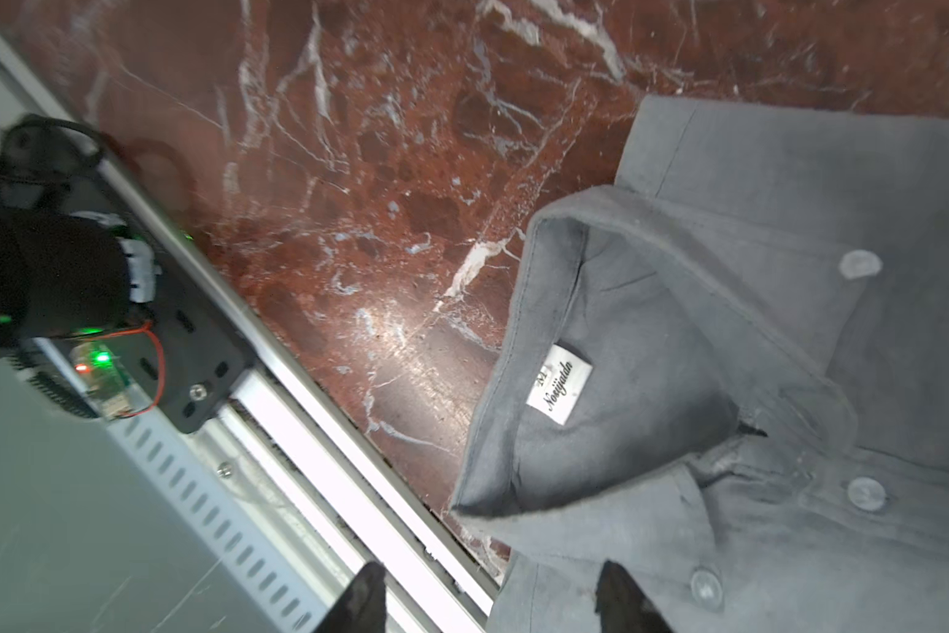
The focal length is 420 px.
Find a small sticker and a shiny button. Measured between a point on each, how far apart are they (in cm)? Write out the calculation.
Small sticker: at (561, 379), depth ≈ 20.2 cm
Shiny button: at (864, 491), depth ≈ 16.3 cm
Difference across the image ≈ 11.9 cm
Depth difference = 20.2 - 16.3 = 3.9 cm
Total distance = √(difference across the image² + depth difference²) = √(11.9² + 3.9²) = 12.5 cm
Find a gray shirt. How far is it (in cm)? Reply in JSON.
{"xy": [827, 279], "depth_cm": 15.8}
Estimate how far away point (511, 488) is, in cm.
21.3
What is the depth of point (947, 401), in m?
0.15
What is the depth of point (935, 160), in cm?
14.4
